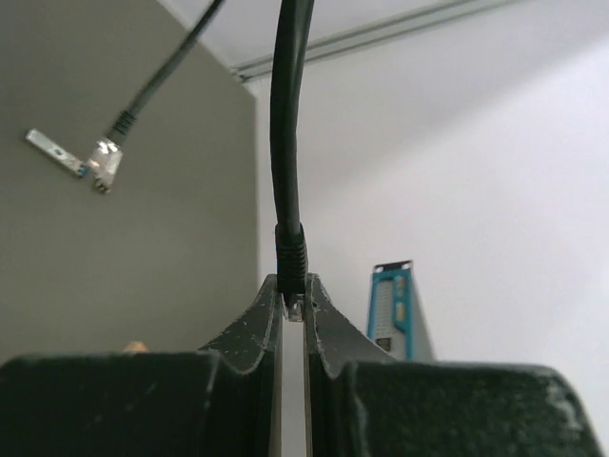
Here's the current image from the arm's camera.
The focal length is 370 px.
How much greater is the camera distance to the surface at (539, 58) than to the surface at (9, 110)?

~26.5cm

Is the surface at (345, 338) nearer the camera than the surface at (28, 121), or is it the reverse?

the surface at (345, 338)

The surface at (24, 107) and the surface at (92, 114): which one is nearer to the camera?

the surface at (24, 107)

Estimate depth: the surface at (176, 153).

~51.9cm

